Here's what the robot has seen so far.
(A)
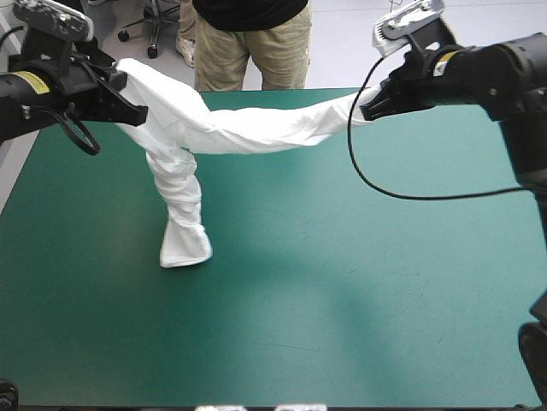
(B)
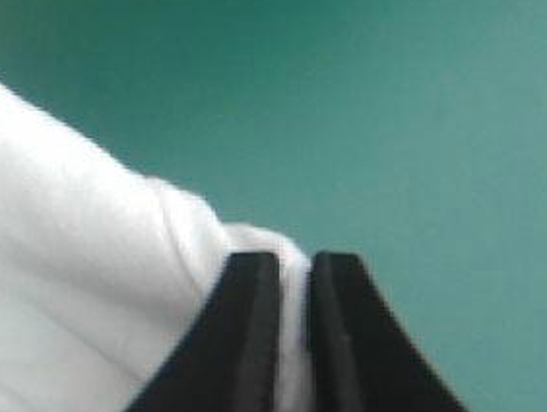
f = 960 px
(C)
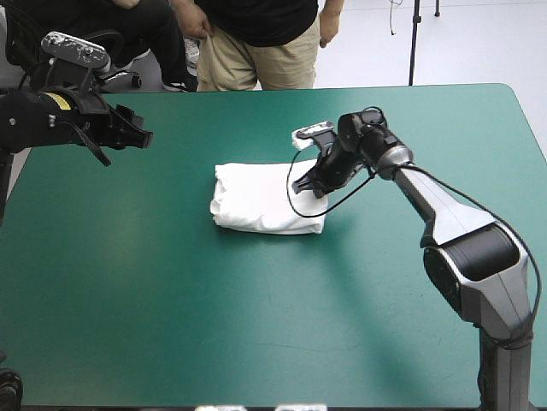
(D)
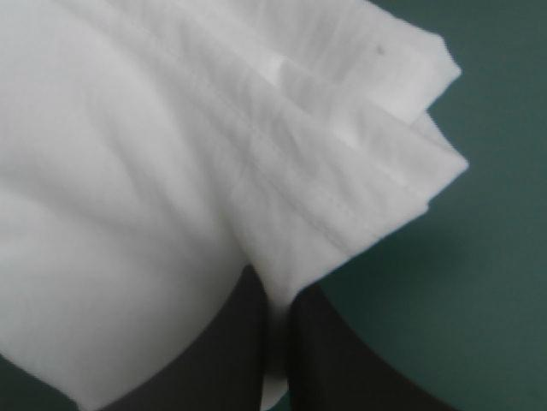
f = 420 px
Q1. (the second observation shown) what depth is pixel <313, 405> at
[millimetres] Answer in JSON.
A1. {"estimate_mm": 107}

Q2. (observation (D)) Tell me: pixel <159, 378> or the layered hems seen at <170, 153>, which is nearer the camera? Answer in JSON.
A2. {"estimate": "pixel <159, 378>"}

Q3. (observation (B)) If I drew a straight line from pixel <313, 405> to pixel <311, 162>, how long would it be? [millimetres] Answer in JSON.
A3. {"estimate_mm": 429}

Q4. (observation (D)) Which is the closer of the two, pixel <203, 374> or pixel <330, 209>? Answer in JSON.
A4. {"estimate": "pixel <203, 374>"}

